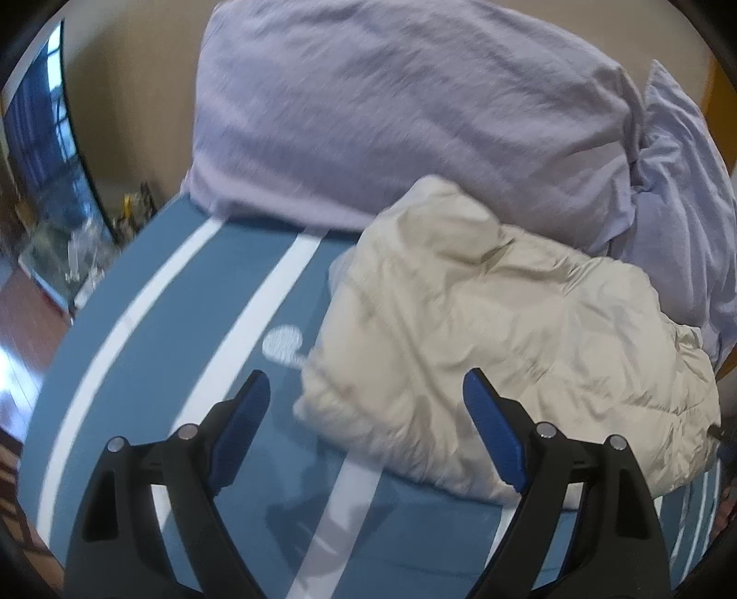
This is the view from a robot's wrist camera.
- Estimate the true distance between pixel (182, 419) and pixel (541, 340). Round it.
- It's about 28 cm.
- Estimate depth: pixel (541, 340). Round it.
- About 19 cm from the camera.
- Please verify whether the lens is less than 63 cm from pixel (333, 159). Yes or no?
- yes
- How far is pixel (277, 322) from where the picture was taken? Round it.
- Its depth is about 23 cm.
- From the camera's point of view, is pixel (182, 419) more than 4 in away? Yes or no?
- yes
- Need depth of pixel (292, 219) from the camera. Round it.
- I'd say 29 cm.
